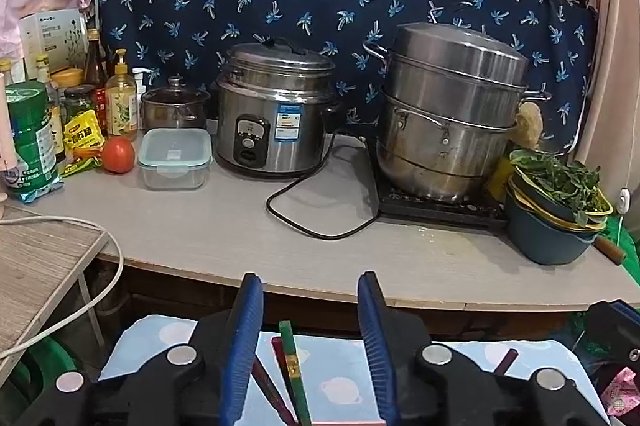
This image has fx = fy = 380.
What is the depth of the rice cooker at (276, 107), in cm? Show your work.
Actual size ≈ 24.3 cm
Edges: (218, 107), (334, 108)
Size in pixels = sqrt((334 - 218)^2 + (108 - 107)^2) = 116 px
Distance = focal length * actual size / size in pixels = 380 * 24.3 / 116 = 79.6 cm
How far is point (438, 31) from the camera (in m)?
0.619
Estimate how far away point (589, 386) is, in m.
0.402
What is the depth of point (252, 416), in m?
0.369
